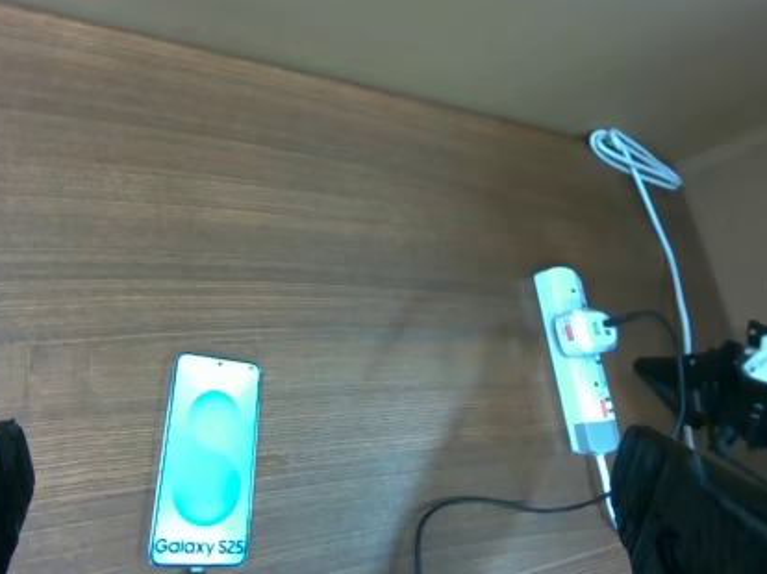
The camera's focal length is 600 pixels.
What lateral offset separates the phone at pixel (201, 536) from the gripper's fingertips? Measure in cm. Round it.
9 left
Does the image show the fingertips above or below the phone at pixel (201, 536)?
above
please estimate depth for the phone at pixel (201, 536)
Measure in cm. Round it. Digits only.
42
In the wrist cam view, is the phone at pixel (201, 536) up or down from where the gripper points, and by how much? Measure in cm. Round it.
29 down
